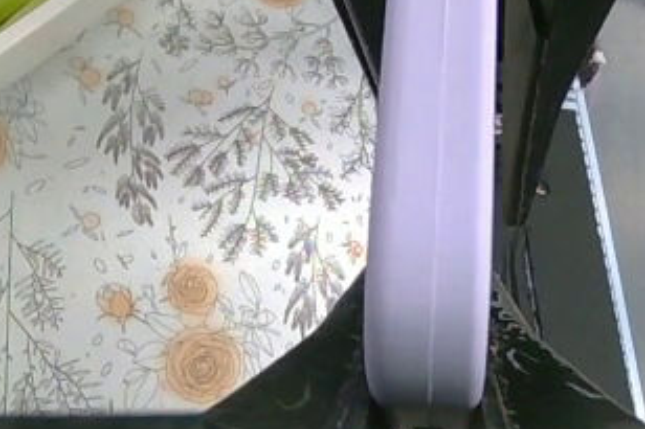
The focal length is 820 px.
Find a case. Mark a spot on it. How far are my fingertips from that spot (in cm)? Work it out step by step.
Where the fingertips would meet: at (428, 287), depth ≈ 14.9 cm
Case: at (436, 70), depth ≈ 8.1 cm
Forward = object depth - fingertip depth = 8.1 - 14.9 = -6.8 cm
Right of the fingertips ≈ 0.2 cm
Down from the fingertips ≈ -3.0 cm
Straight-line distance = √(forward² + right² + down²) = √((-6.8)² + 0.2² + (-3.0)²) = 7.4 cm
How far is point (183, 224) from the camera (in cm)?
45.3
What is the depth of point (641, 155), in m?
0.609
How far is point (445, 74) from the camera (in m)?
0.081
